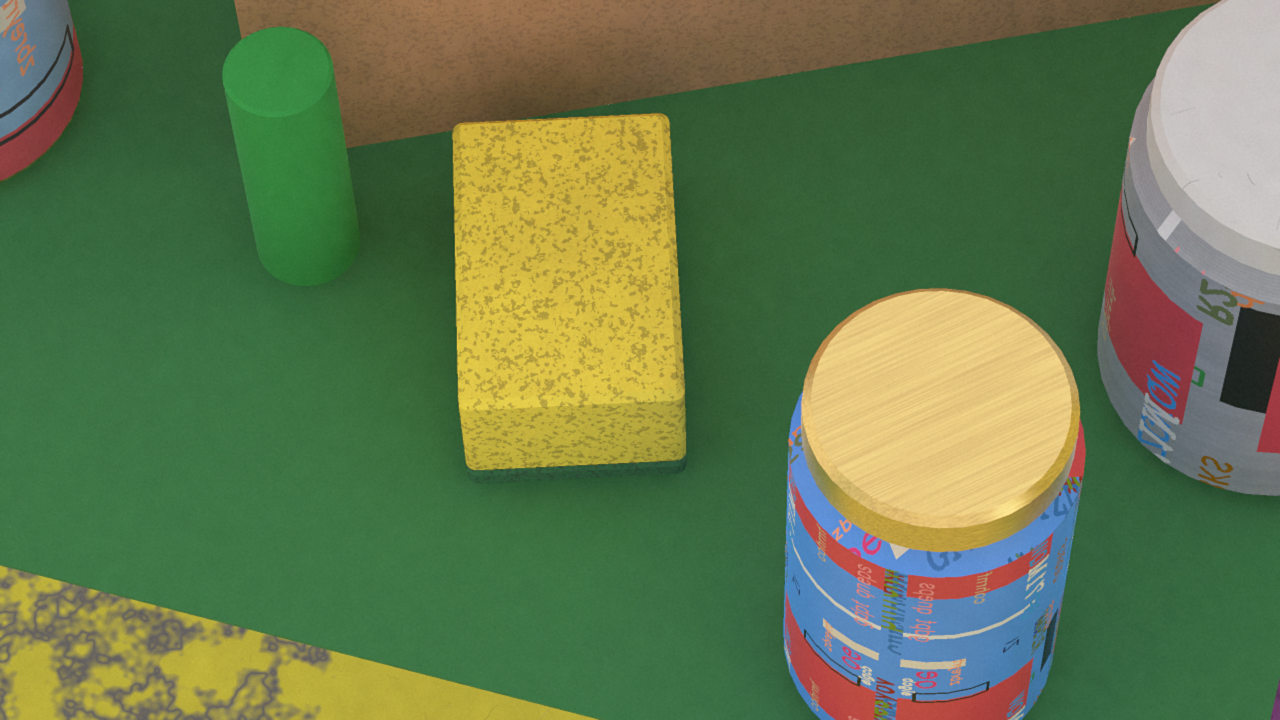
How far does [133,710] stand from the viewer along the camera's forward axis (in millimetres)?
1949

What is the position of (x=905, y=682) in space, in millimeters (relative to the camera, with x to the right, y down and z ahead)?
(62, 75, 861)

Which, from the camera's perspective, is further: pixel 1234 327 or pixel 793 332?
pixel 793 332

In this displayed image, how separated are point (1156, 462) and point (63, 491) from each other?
0.920 ft

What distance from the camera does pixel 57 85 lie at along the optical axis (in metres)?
0.984

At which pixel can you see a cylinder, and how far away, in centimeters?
(292, 154), 92.3 centimeters

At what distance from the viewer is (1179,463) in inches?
36.73

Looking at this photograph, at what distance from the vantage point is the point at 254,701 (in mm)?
1950

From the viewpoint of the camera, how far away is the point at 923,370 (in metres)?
0.818

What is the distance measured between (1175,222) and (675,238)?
13.7cm

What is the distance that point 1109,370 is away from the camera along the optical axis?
940 mm

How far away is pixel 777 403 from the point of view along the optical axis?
956 mm

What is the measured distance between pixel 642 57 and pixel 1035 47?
11.0 centimetres

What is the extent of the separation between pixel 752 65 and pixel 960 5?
2.30 inches

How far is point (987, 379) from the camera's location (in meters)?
0.817

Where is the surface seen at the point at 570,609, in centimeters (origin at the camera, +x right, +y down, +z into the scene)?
(-1.7, 6.3, 92.6)

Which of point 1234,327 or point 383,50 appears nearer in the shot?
point 1234,327

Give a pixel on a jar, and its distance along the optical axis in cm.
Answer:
[930, 511], 80.0 cm

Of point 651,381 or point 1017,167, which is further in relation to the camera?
point 1017,167
